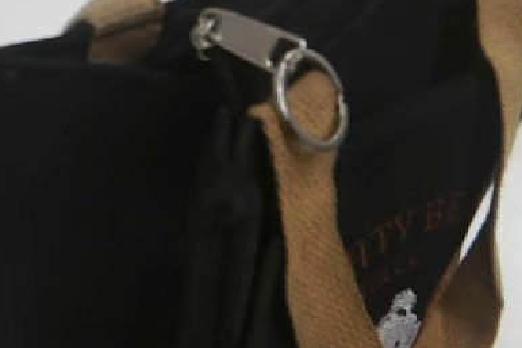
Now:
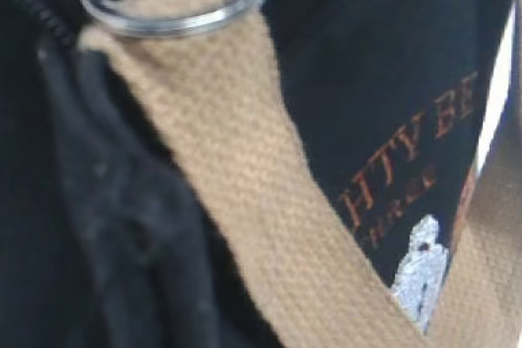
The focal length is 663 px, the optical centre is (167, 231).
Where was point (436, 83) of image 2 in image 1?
[434, 191]
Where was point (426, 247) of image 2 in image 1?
[404, 312]
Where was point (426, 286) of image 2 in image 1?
[398, 344]
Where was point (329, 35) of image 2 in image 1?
[366, 141]
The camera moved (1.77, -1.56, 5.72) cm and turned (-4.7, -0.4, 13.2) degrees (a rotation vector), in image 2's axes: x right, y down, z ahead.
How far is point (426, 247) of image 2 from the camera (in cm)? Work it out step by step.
In image 1: (404, 312)
Lens distortion: small
Without the rotation = (404, 312) rotated by (4.7, 0.4, -13.2) degrees = (414, 201)
Shift in y = 201 - 247 = -46 px
Pixels from centre = 201 - 231 = -30 px
Depth = (focal length · move down - pixels from centre · move ahead) / shift = (663 · (-1.56) - (-30) · 5.72) / (-46) = (-1034.28 - (-171.6)) / (-46) = -862.68 / (-46) = 18.8 cm
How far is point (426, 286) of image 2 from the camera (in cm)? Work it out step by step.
In image 1: (398, 344)
Lens distortion: small
Without the rotation = (398, 344) rotated by (4.7, 0.4, -13.2) degrees = (415, 234)
Shift in y = 234 - 286 = -52 px
Pixels from centre = 234 - 231 = 3 px
Depth = (focal length · move down - pixels from centre · move ahead) / shift = (663 · (-1.56) - 3 · 5.72) / (-52) = (-1034.28 - 17.16) / (-52) = -1051.44 / (-52) = 20.2 cm
